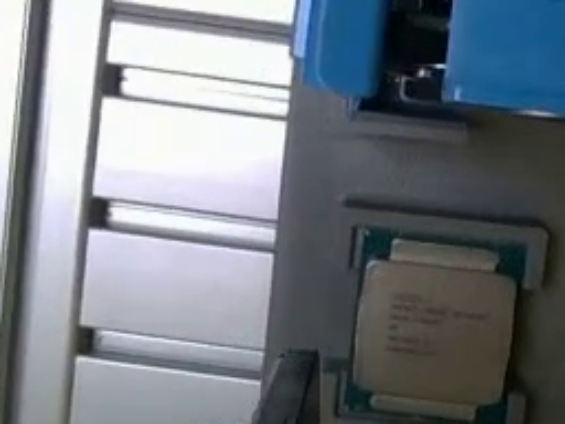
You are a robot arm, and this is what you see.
> Which of the two, the surface at [563, 290] or the surface at [371, 12], is further from the camera?
The surface at [563, 290].
> Camera-to-surface at [497, 69] range? Use centimetres.
8.8 cm.
> Range to the surface at [488, 131]? Use centimetres.
24.1 cm.
> Distance of the surface at [497, 69] relative to the surface at [27, 49]? Use centimetres.
19.9 cm.
